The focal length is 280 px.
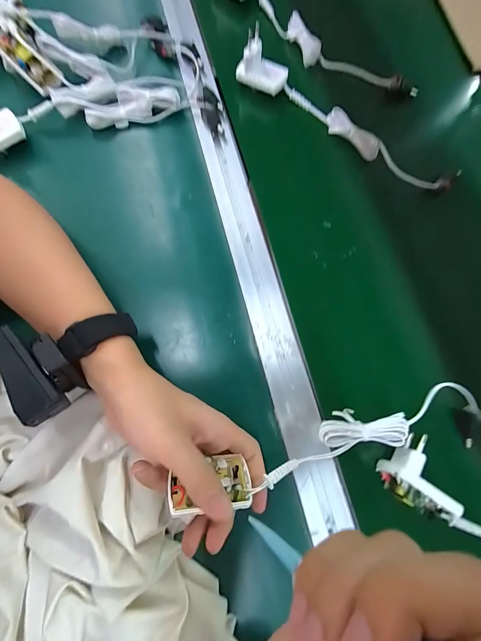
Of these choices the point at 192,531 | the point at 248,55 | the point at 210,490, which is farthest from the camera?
the point at 248,55

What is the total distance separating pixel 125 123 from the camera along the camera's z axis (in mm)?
333

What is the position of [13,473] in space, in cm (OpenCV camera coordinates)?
(-18.1, 12.1, 22.1)

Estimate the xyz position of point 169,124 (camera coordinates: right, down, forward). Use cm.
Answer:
(-8.9, -24.6, 34.8)

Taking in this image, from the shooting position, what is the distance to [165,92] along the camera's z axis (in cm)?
33.6

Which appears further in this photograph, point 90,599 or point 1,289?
point 1,289

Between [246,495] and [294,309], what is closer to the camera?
[246,495]

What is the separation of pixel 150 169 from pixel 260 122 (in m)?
0.190

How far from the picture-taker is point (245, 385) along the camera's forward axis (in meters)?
0.278

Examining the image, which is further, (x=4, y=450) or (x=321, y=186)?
(x=321, y=186)

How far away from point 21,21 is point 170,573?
1.969 feet

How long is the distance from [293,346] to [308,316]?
1.243 ft

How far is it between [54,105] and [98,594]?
47.1cm

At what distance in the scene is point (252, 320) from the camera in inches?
11.45

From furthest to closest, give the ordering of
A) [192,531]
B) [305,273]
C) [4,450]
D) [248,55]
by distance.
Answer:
1. [305,273]
2. [248,55]
3. [4,450]
4. [192,531]

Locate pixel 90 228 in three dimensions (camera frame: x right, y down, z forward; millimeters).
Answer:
(-171, -105, 316)

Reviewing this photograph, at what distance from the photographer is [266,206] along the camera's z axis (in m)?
0.559

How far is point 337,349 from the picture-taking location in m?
0.651

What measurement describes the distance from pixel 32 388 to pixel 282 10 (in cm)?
83.5

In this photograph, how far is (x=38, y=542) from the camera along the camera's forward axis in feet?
0.676

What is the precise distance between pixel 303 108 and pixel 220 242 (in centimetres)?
22.9

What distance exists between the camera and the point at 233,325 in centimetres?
28.6

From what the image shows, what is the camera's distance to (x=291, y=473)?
0.725 feet
